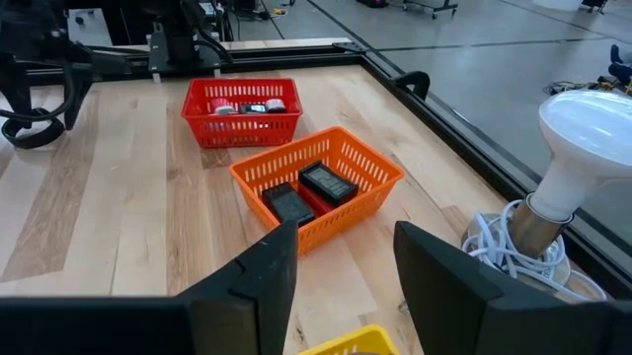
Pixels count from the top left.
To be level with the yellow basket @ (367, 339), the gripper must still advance 67 millimeters.
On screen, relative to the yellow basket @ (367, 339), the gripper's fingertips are higher.
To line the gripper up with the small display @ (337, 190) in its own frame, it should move 11 millimeters to the right and 79 millimeters down.
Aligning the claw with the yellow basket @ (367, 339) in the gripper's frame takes 23 millimeters to the right and 120 millimeters down.
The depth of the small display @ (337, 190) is 350 millimeters.
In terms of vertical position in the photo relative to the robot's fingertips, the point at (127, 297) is further down.
